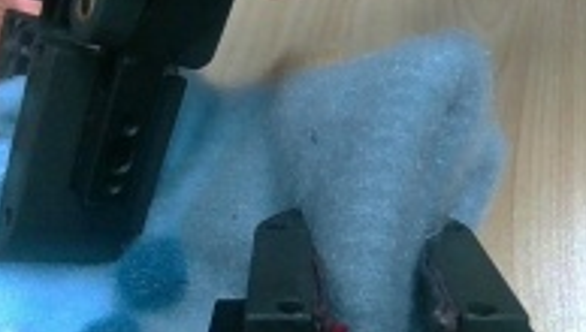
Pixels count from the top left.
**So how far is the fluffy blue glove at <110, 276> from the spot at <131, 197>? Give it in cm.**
About 1.5 cm.

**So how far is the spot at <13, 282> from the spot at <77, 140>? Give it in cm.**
About 2.8 cm.

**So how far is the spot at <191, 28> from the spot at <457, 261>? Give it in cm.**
About 6.2 cm.

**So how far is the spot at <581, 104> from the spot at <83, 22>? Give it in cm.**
About 15.1 cm.

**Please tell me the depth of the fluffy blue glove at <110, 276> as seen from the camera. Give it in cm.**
About 10.7 cm.

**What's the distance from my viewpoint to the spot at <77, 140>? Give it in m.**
About 0.118 m.

